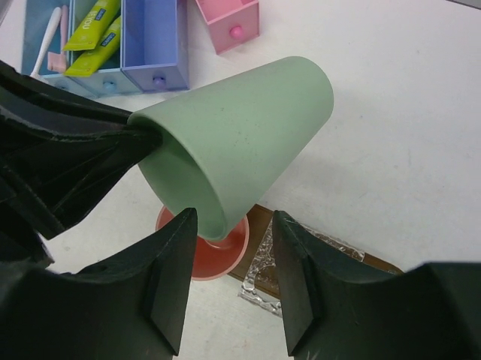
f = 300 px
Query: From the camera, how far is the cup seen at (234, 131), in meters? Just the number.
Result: 0.150
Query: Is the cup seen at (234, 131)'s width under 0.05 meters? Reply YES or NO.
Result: NO
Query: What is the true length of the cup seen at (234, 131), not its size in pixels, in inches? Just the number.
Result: 5.3
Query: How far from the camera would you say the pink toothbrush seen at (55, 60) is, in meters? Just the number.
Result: 0.388
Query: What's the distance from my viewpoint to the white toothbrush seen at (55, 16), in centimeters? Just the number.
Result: 45.8
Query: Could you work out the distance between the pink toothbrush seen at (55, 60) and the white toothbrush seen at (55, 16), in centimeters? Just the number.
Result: 12.7
